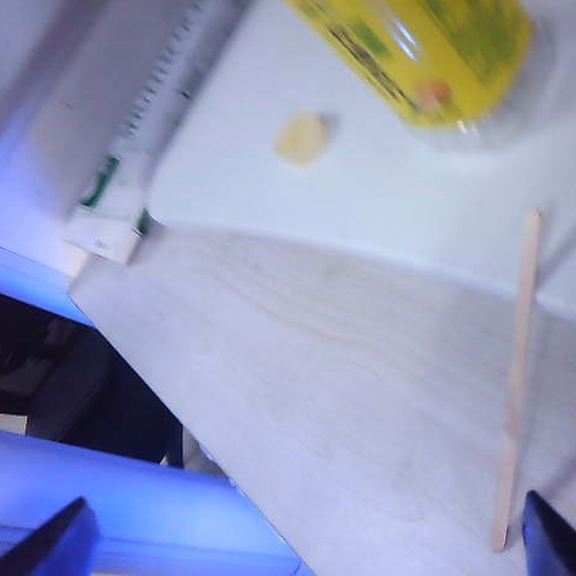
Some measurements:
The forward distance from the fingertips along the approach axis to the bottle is 15 centimetres.
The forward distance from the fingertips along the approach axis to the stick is 12 centimetres.
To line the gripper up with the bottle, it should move 3 centimetres right and 5 centimetres up.
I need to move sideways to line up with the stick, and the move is 7 centimetres right.
